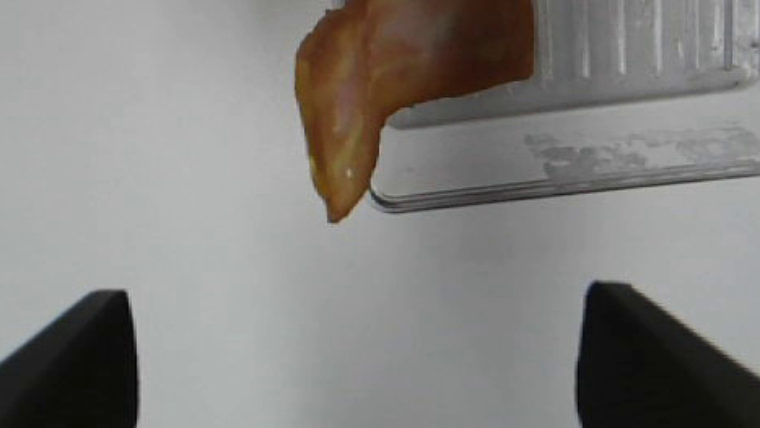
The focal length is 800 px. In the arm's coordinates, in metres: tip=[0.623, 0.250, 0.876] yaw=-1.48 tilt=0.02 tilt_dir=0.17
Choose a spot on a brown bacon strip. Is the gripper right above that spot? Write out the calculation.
Brown bacon strip: at (407, 62)
Spot straight below the gripper: (351, 179)
Offset right in the picture ≈ 0.018 m
Offset up in the picture ≈ 0.008 m
Picture right, in the arm's axes = (cos(yaw), sin(yaw)) = (cos(-1.48), sin(-1.48)) = (0.091, -0.996)
Picture up, in the arm's axes = (-sin(yaw), cos(yaw)) = (0.996, 0.091)
Move = offset right · picture right + offset up · picture up = 0.018 · (0.091, -0.996) + 0.008 · (0.996, 0.091) = (0.010, -0.017) m
New position = tip + move = (0.623, 0.250) + (0.010, -0.017) = (0.633, 0.233) m
Length of the move = √(0.010² + (-0.017)²) = 0.01972 m
Lined up (within 0.02 m)? 0.01972 < 0.02, so yes
